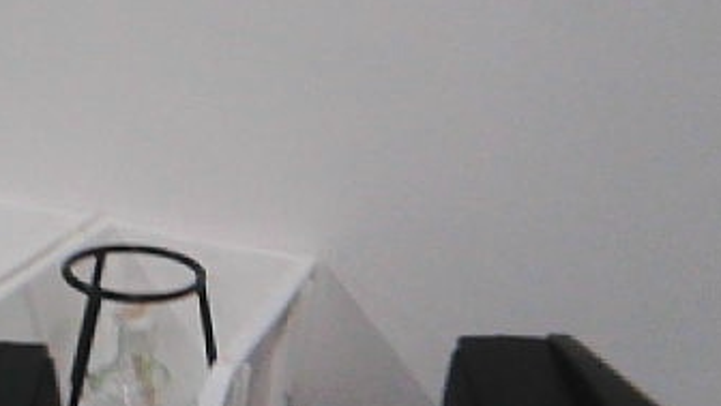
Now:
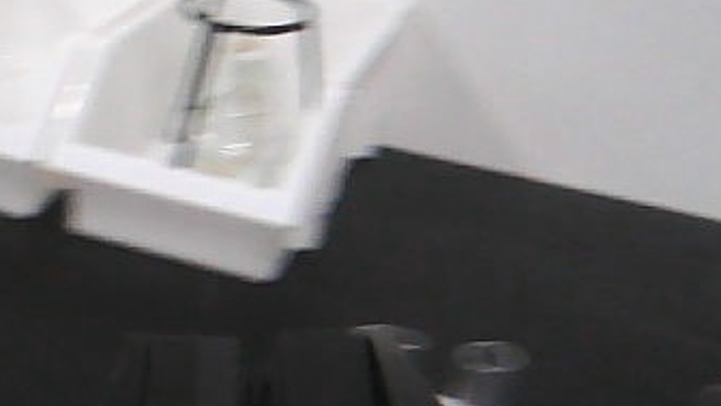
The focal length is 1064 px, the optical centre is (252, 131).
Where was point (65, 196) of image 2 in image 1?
out of view
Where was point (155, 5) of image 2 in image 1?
[35, 266]
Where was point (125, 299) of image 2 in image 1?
out of view
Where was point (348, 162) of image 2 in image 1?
out of view
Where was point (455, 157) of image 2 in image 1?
out of view
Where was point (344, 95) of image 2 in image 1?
[239, 371]
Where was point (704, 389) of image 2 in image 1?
out of view
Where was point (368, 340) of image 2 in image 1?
on the gripper
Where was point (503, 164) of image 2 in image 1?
out of view
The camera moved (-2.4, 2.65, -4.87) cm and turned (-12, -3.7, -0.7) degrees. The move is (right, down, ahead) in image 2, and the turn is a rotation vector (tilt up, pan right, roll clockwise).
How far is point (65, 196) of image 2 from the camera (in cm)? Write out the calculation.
Match in image 1: out of view, so can't triangulate
Depth ≈ 68.1 cm
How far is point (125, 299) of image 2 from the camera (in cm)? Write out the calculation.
Match in image 1: out of view, so can't triangulate
Depth ≈ 59.3 cm
